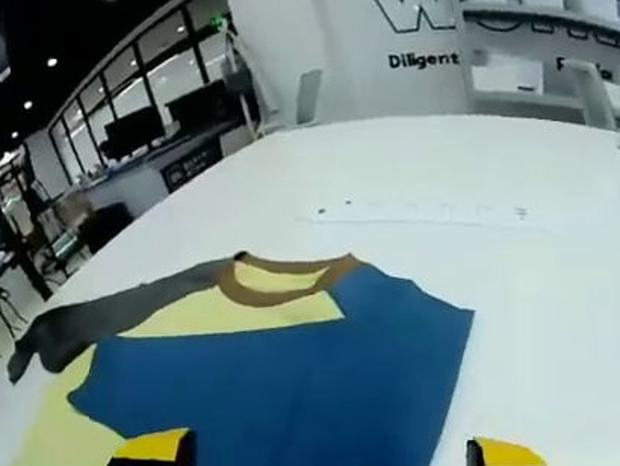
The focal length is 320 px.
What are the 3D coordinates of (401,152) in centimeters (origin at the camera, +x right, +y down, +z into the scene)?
(16.0, -14.9, 54.4)

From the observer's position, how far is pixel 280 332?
22.2cm

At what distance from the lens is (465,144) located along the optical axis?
524 millimetres

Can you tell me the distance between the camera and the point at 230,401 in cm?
17.7

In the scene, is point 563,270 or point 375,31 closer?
point 563,270

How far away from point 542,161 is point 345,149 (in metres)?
0.376

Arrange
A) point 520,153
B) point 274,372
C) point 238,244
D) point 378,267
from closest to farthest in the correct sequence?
point 274,372 → point 378,267 → point 238,244 → point 520,153

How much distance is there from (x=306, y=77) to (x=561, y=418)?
7.492 feet

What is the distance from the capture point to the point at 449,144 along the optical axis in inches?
21.19

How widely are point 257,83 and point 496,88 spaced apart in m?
1.653

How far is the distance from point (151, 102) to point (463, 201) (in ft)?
14.633

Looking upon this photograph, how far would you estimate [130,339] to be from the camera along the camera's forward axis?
10.28 inches

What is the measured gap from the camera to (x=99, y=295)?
382mm

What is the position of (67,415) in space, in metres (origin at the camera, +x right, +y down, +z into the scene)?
(-0.228, 0.151, 0.193)

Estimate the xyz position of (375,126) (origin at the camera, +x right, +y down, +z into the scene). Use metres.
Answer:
(0.166, -0.283, 0.792)

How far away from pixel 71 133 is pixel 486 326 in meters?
6.720

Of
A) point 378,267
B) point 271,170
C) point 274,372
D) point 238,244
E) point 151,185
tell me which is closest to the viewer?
point 274,372

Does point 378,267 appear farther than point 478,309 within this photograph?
Yes

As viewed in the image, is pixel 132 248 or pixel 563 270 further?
pixel 132 248

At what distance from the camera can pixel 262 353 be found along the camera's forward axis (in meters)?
0.209

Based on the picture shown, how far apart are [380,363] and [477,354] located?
6.1cm

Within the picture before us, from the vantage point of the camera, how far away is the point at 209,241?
1.356 feet

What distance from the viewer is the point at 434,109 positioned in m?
2.188
